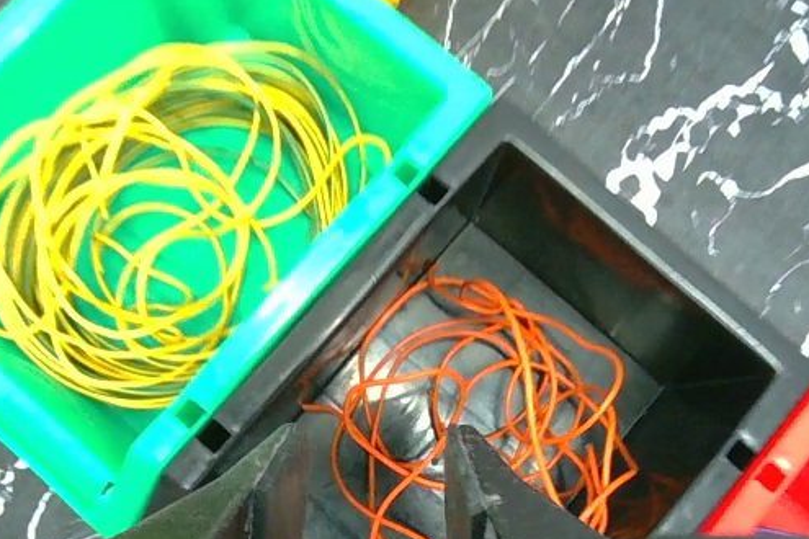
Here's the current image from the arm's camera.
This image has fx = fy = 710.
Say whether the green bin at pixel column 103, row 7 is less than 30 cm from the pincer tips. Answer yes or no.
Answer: Yes.
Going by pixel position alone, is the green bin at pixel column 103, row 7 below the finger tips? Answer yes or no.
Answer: No.
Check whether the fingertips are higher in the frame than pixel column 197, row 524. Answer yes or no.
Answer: Yes.
